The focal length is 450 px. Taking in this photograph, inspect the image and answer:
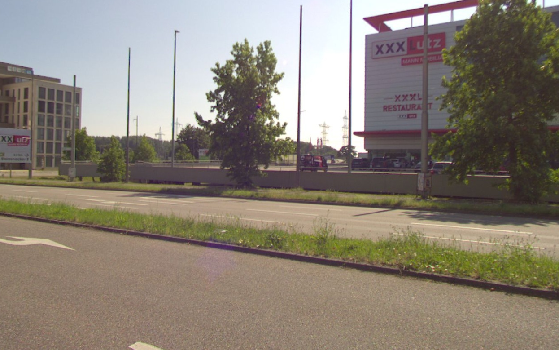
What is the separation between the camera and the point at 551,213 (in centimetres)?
1727

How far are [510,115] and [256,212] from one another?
43.7 ft

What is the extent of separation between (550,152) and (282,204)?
41.1 feet

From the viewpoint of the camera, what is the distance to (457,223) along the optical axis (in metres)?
14.0

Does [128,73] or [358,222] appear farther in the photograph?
[128,73]

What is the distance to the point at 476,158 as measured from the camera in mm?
23744

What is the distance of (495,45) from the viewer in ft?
72.3

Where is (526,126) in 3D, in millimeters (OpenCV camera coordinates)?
(10808, -2128, 21151)

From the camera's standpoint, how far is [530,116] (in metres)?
21.4

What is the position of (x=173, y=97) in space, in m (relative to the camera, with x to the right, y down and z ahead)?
(-10.16, -7.17, 41.60)

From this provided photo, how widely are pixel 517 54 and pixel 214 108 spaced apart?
17929 millimetres

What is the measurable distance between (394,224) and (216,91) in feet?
68.3

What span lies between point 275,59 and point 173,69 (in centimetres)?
1476

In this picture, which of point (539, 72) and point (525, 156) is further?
point (525, 156)

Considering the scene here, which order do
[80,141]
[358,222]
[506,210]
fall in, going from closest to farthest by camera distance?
[358,222] < [506,210] < [80,141]

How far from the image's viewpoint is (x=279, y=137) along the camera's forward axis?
31738mm

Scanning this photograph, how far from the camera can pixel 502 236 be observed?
1112 cm

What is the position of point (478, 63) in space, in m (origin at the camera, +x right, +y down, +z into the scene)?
(9.66, -5.33, 23.02)

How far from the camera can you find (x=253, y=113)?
30.1 metres

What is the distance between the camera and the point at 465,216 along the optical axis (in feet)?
56.0

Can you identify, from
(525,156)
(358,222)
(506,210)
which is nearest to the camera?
(358,222)

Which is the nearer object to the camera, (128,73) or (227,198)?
(227,198)

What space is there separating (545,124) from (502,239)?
1400cm
